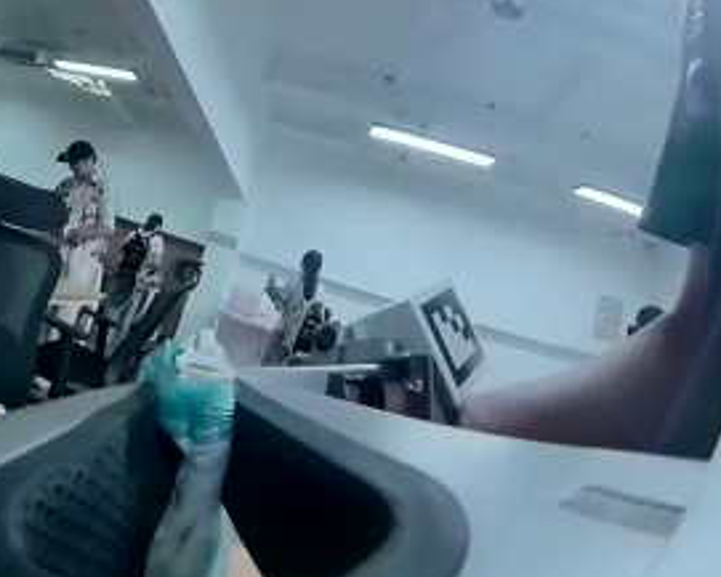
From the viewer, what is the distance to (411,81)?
3491 millimetres

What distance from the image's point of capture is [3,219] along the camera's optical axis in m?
0.750

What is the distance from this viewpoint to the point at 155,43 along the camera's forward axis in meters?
1.578

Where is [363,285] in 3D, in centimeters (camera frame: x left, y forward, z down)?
(-3.3, 483.0, -2.8)

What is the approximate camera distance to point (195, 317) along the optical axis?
456.5 centimetres

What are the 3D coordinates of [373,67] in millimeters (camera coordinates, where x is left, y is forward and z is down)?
(-231, 3372, -1946)

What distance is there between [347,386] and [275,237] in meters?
4.594

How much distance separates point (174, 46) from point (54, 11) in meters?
2.989

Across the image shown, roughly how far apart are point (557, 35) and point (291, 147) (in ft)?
10.136

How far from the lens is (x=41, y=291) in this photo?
0.963 meters

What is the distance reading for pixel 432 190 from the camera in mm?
4949

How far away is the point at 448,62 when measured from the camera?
316.8cm

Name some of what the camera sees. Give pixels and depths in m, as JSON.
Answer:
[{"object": "teal fabric", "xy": [190, 495], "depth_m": 0.097}]

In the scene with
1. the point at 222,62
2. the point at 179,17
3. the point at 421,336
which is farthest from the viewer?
the point at 222,62

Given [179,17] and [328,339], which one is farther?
[179,17]

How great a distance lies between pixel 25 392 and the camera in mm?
925

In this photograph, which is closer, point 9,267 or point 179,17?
point 9,267

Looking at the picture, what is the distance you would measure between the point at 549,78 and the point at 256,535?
3872mm
